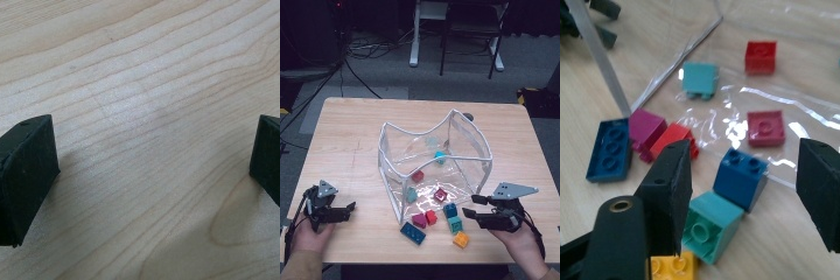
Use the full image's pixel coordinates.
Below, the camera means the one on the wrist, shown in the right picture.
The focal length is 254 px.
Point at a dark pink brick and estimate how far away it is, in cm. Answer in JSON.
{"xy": [765, 126], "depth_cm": 22.4}
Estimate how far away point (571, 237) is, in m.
0.196
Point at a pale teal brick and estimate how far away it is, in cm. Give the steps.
Pixel: (700, 77)
Edge pixels: (700, 62), (700, 96)
Span in the image = 96 - 62 = 34 px
Physical span ≈ 3.3 cm
Depth = focal length · physical span / span in the image = 254 · 3.3 / 34 = 24.7 cm
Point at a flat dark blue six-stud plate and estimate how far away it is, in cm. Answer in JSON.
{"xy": [610, 149], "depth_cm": 23.3}
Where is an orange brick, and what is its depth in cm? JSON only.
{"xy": [664, 266], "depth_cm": 15.6}
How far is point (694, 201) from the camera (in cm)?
17.4
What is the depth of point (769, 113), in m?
0.227
